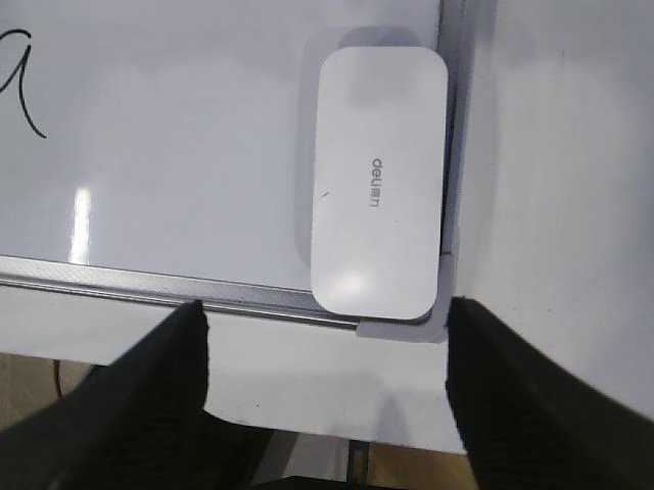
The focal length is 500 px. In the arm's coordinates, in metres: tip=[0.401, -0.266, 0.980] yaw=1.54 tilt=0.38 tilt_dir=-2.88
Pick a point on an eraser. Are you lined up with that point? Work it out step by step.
Eraser: at (378, 179)
Spot straight below the gripper: (348, 262)
Gap right in the picture ≈ 0.014 m
Gap up in the picture ≈ 0.040 m
Picture right, in the arm's axes = (cos(yaw), sin(yaw)) = (cos(1.54), sin(1.54)) = (0.031, 1.000)
Picture up, in the arm's axes = (-sin(yaw), cos(yaw)) = (-1.000, 0.031)
Move = gap right · picture right + gap up · picture up = 0.014 · (0.031, 1.000) + 0.040 · (-1.000, 0.031) = (-0.040, 0.015) m
Target = tip + move = (0.401, -0.266) + (-0.040, 0.015) = (0.361, -0.251) m
Distance to move = √((-0.040)² + 0.015²) = 0.043 m
Lined up (within 0.02 m)? 0.043 ≥ 0.02, so no
